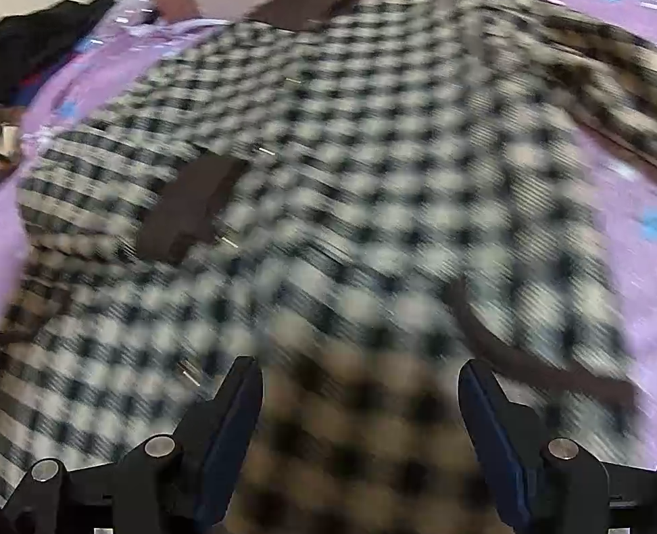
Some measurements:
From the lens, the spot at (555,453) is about 6.8 centimeters away.
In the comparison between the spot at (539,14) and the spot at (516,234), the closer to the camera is the spot at (516,234).
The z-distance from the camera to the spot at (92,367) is 22.8 centimeters.
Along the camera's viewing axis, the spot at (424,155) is 24.8 centimeters out.
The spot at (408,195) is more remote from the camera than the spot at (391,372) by 6.1 centimeters.
